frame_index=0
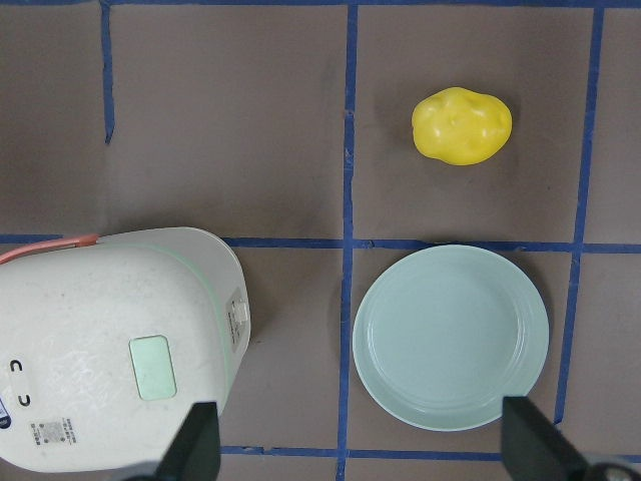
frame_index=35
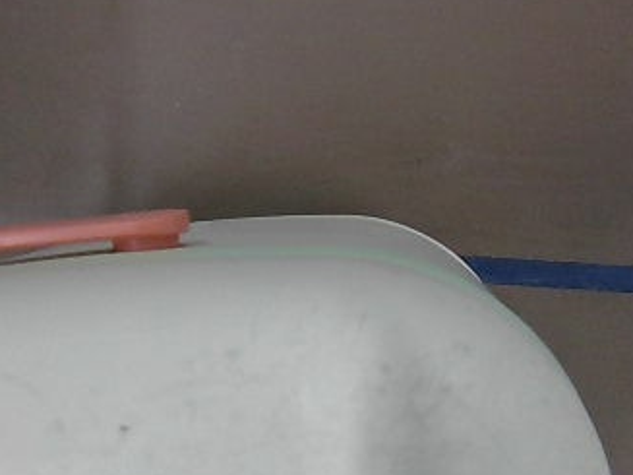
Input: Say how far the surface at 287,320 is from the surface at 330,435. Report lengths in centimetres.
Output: ~2.1cm
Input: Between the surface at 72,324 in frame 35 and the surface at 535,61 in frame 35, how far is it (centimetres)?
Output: ~21.5cm
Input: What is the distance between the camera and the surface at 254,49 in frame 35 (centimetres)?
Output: ~32.8cm
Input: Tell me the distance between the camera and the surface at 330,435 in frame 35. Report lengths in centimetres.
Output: ~15.2cm
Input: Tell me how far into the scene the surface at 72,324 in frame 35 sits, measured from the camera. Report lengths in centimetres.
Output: ~16.0cm
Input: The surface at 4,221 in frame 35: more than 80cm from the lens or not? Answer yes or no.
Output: no
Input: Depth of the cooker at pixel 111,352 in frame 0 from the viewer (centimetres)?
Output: ~31.1cm
